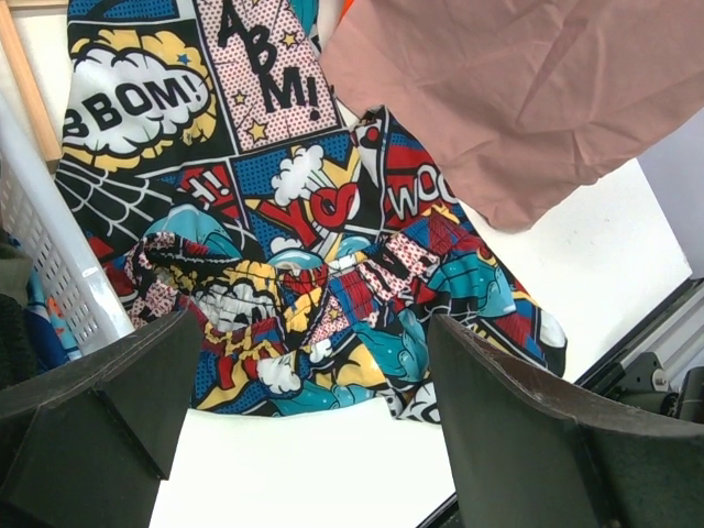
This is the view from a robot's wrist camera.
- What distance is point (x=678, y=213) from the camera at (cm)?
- 71.0 centimeters or so.
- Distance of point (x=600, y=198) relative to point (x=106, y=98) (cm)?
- Approximately 57.4 centimeters.
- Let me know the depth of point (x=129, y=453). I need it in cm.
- About 9.8 centimeters from the camera.
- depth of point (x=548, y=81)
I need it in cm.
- Roughly 38.9 centimeters from the viewpoint.
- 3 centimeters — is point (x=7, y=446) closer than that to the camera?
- No
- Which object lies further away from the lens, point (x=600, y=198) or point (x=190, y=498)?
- Point (x=600, y=198) lies farther out.
